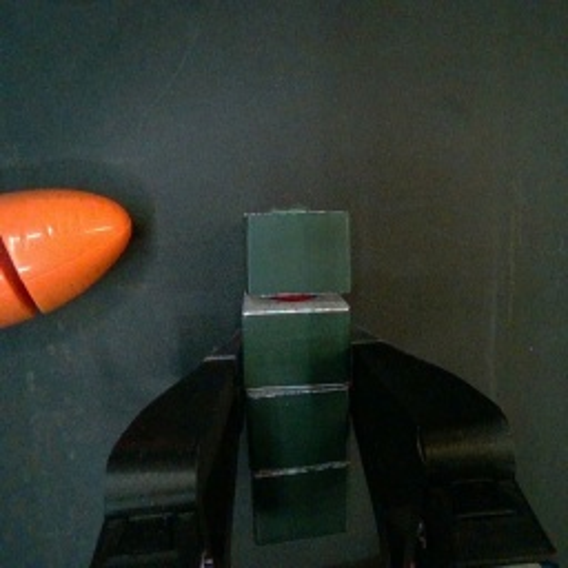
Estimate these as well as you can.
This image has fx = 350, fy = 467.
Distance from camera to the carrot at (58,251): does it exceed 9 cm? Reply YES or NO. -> YES
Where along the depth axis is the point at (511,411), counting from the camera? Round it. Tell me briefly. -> Looks like 19 cm.
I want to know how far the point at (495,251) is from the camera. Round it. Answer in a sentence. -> The depth is 18 cm.
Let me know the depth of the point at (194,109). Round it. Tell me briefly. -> 16 cm or so.
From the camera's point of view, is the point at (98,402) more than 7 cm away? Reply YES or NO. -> YES
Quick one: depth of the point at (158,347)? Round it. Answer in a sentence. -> I'd say 16 cm.
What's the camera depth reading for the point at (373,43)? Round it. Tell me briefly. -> Roughly 16 cm.
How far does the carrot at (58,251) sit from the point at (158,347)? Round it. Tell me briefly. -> Roughly 5 cm.
